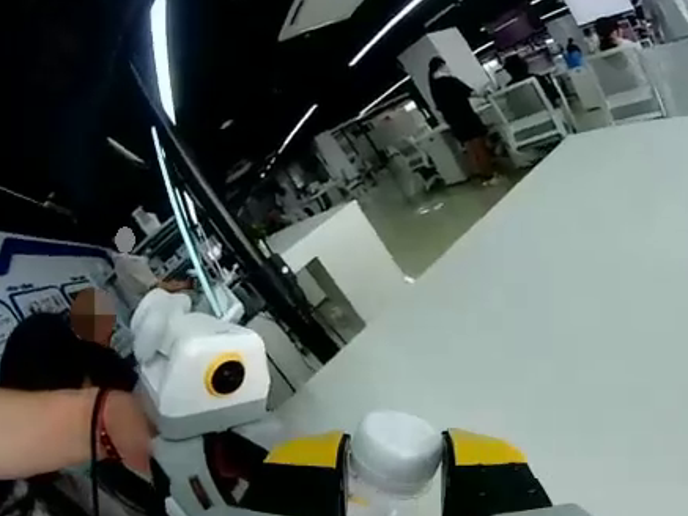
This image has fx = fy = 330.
So how far away from us is the cap at (395, 449) in this picture?
3.6 inches
Is the spot at (394, 266) at less than 100 inches from the camera?
yes
If you stretched a string from the spot at (482, 181) straight to the cap at (395, 449), how long would it be?
146.2 inches
How much farther than the spot at (616, 513) is the spot at (188, 305) from the camera?
4.2 inches
